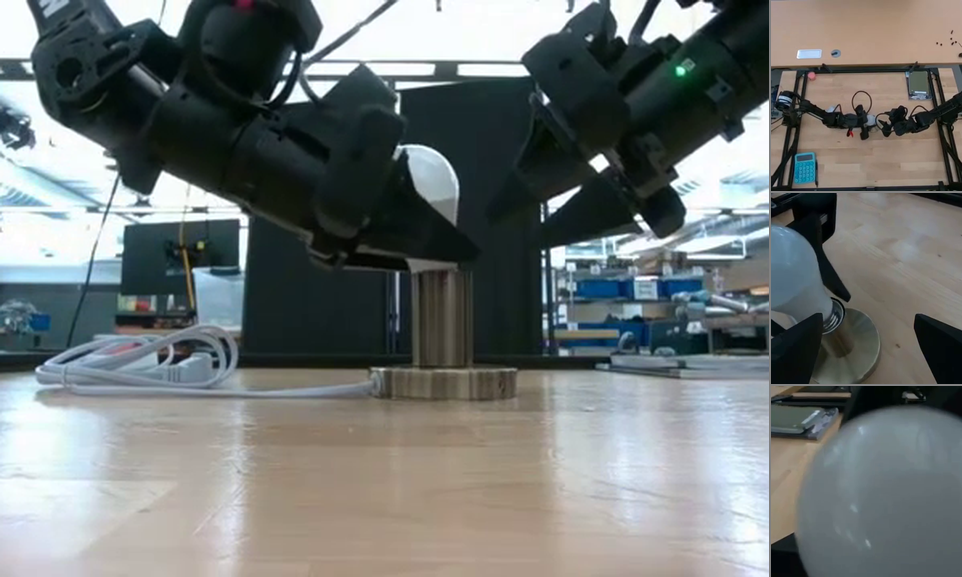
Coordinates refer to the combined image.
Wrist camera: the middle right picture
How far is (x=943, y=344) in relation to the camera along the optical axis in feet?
0.264

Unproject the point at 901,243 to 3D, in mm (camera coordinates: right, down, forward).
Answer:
(65, -86, 333)

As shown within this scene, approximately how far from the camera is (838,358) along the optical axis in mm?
188

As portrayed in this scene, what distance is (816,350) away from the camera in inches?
3.40

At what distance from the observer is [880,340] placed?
0.214m

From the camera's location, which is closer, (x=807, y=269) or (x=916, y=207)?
(x=807, y=269)

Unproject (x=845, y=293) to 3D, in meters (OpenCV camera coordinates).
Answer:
(-0.018, 0.004, 0.154)

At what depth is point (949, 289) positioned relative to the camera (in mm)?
253

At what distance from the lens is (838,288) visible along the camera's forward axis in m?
0.149

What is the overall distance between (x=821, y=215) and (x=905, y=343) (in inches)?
6.71

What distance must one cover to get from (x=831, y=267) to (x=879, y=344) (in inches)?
4.01

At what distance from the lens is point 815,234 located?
0.157m

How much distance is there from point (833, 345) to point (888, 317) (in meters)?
0.094

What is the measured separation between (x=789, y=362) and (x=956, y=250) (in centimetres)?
31.4

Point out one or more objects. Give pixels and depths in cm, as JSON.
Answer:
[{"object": "lightbulb", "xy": [775, 272], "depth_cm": 8.8}, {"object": "metal socket", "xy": [842, 347], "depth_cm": 17.4}]

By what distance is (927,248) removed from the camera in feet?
1.032

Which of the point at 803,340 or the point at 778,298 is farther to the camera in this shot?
the point at 778,298

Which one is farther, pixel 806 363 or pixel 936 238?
pixel 936 238
